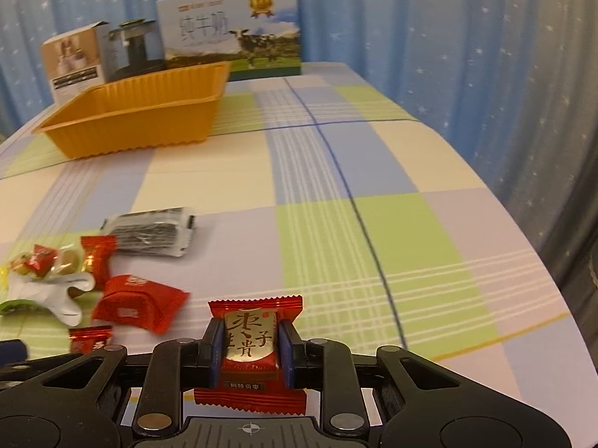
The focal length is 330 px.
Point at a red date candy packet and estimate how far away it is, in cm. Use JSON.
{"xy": [137, 302], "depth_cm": 20.6}
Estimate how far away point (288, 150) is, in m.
0.38
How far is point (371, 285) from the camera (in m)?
0.22
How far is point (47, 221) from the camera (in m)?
0.32
